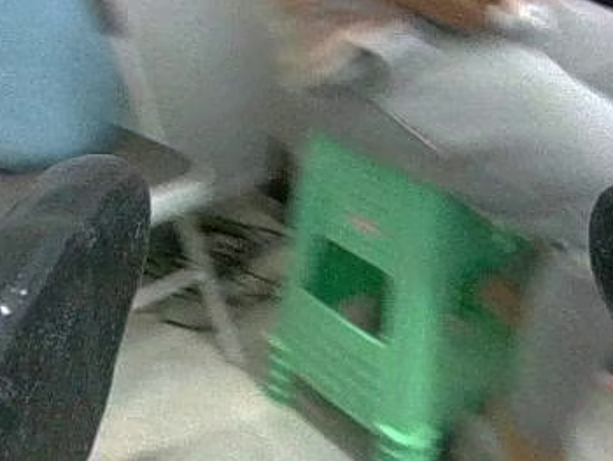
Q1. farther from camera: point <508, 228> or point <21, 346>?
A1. Point <508, 228>

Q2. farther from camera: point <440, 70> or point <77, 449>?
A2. Point <440, 70>

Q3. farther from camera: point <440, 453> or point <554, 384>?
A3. Point <440, 453>

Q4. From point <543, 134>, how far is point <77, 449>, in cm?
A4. Roughly 74.0 centimetres

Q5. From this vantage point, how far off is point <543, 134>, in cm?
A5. Roughly 75.4 centimetres

